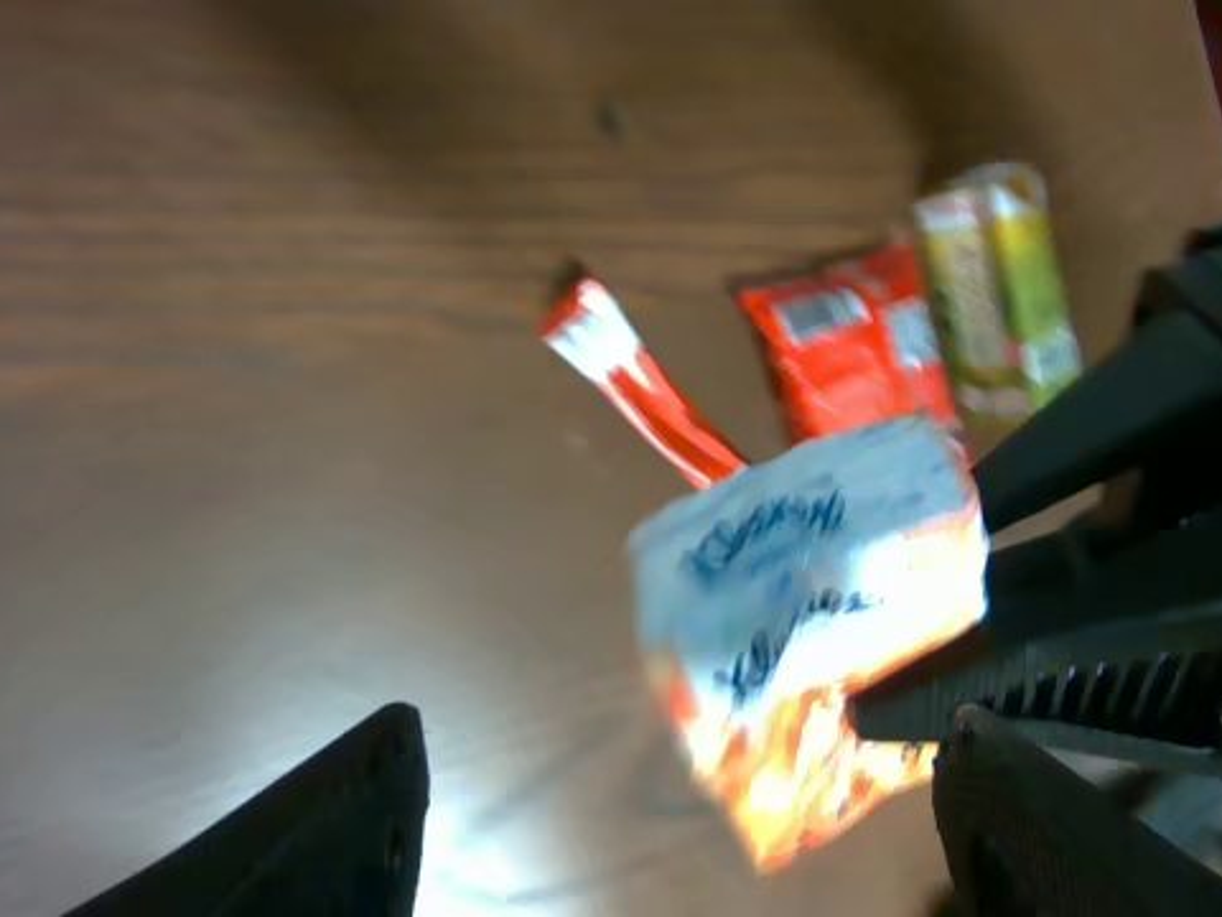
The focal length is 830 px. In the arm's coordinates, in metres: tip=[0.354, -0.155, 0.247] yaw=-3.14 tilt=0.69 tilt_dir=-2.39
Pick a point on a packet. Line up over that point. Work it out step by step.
Packet: pixel (808, 564)
Where the gripper would land: (321, 539)
Error right in the image ≈ 0.019 m
Error up in the image ≈ 0.021 m (measured in the arm's xy plane; from this camera angle, the point appears below the landing spot)
Image right, in the arm's axes = (cos(yaw), sin(yaw)) = (cos(-3.14), sin(-3.14)) = (-1.000, -0.002)
Image up, in the arm's axes = (-sin(yaw), cos(yaw)) = (0.002, -1.000)
Move = error right * image right + error up * image up = 0.019 * (-1.000, -0.002) + 0.021 * (0.002, -1.000) = (-0.019, -0.021) m
Goal = tip + move = (0.354, -0.155) + (-0.019, -0.021) = (0.335, -0.176) m
Length of the move = sqrt((-0.019)^2 + (-0.021)^2) = 0.028 m
Lined up to begin with (within 0.02 m)? 0.028 >= 0.02, so no
